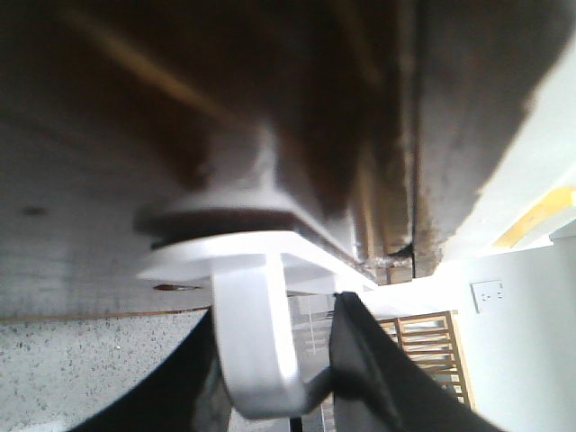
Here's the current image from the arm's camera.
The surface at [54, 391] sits 25 cm from the camera.
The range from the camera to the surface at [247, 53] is 4 cm.
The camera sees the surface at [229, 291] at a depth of 9 cm.
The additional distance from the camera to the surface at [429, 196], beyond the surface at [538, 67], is 4 cm.
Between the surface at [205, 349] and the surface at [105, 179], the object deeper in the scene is the surface at [205, 349].
